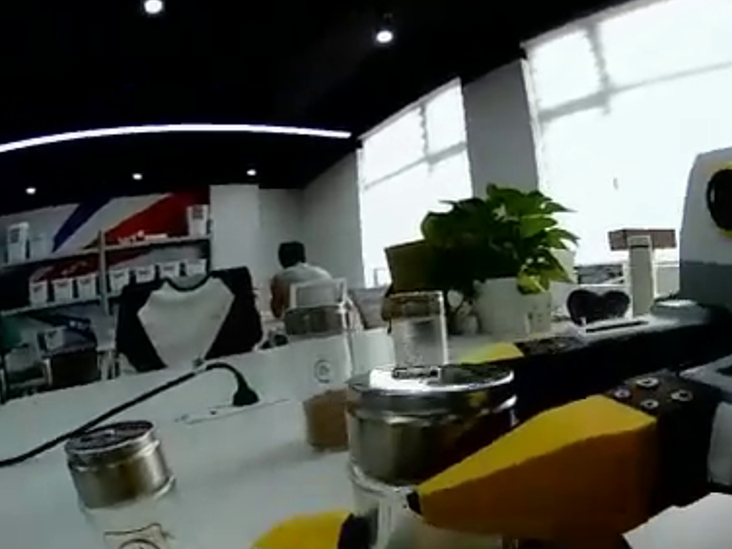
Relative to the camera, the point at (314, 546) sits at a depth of 0.08 m.
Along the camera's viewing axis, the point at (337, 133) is 4.12 m out.
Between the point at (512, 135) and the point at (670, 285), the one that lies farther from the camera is the point at (512, 135).
